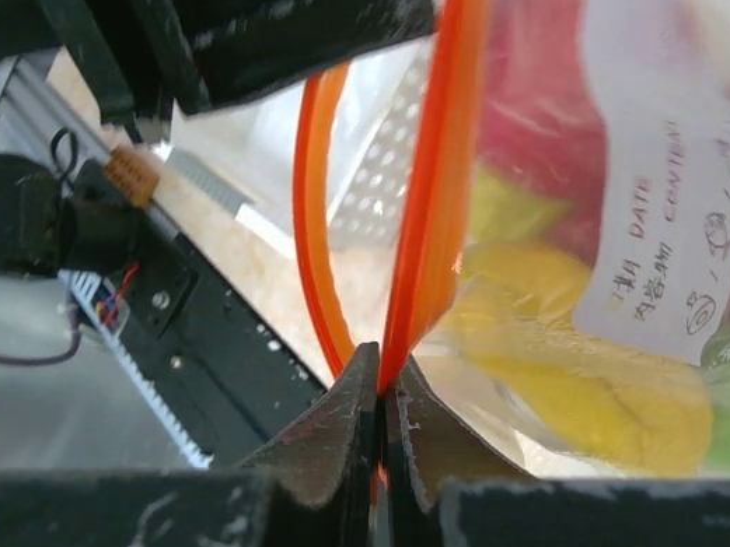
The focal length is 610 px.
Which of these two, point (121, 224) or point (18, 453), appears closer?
point (121, 224)

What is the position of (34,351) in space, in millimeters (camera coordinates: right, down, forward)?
(-333, 79, 629)

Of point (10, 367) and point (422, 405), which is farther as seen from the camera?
point (10, 367)

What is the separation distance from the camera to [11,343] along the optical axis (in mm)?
655

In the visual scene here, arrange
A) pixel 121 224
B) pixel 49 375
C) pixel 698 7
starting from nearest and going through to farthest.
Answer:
pixel 698 7
pixel 121 224
pixel 49 375

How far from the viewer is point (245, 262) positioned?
0.478 metres

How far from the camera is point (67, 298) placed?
604 mm

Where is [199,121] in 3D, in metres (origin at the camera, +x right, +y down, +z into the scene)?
(-0.127, -0.118, 0.474)

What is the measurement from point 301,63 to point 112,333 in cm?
43.8

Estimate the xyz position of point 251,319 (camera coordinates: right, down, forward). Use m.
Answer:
(-0.085, 0.035, 0.468)

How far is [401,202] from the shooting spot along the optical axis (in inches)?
14.76

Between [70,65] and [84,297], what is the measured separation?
252 millimetres

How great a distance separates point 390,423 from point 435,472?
0.074ft

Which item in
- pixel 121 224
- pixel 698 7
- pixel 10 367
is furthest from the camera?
pixel 10 367

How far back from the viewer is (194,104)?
18.2cm

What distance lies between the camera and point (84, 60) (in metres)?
0.156

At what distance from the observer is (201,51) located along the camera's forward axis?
17.5 cm

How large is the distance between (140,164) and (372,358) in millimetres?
486

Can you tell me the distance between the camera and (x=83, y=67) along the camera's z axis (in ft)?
0.515

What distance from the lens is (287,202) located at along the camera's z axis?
413 millimetres

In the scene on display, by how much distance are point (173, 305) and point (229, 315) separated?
2.41 inches

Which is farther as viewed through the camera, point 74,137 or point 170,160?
point 74,137

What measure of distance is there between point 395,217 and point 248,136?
0.165m
